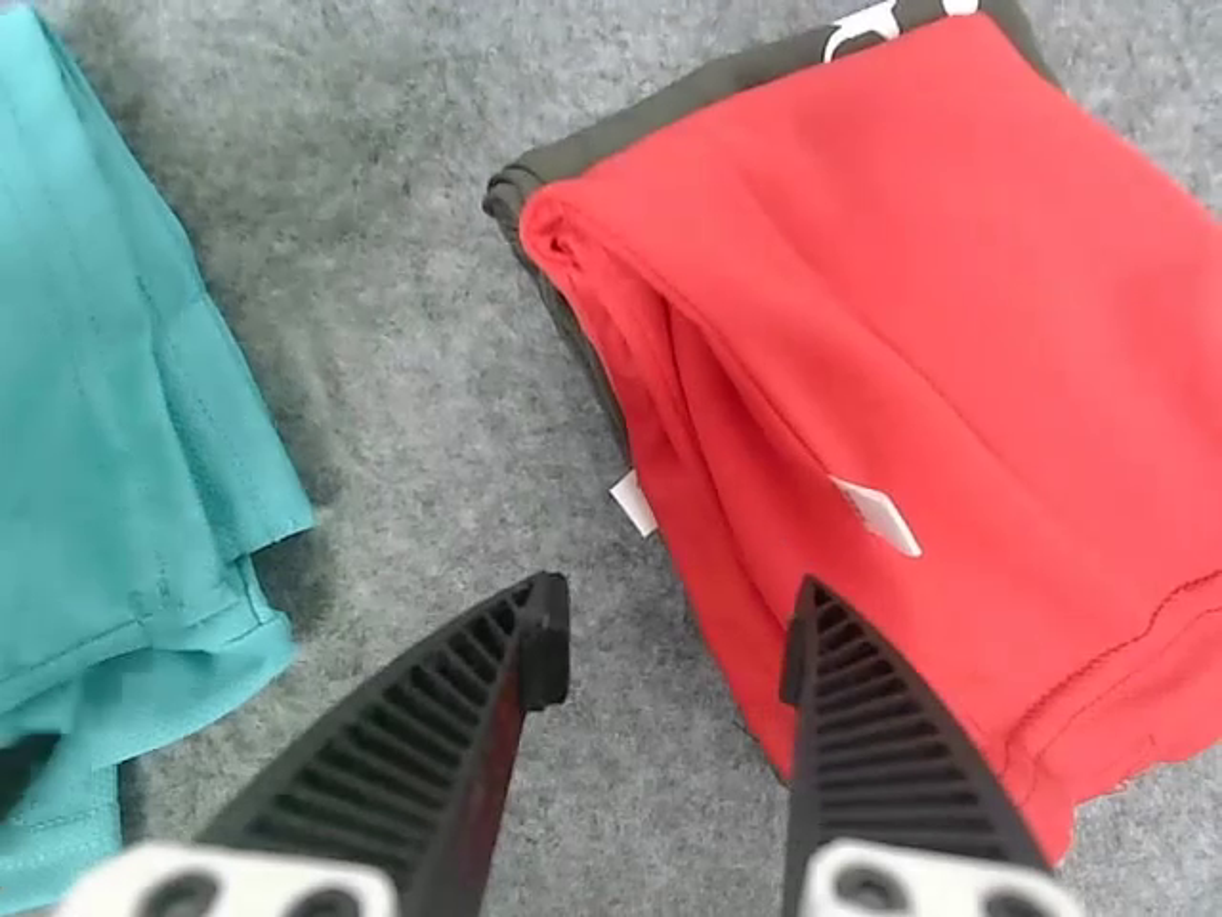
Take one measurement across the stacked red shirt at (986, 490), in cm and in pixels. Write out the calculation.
Actual span ≈ 19.1 cm
Opposite edges: (770, 44), (1126, 780)
Span in pixels = √((1126 − 770)² + (780 − 44)²) = 818 px
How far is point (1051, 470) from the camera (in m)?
0.179
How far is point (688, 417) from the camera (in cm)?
16.9
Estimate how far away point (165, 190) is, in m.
0.212
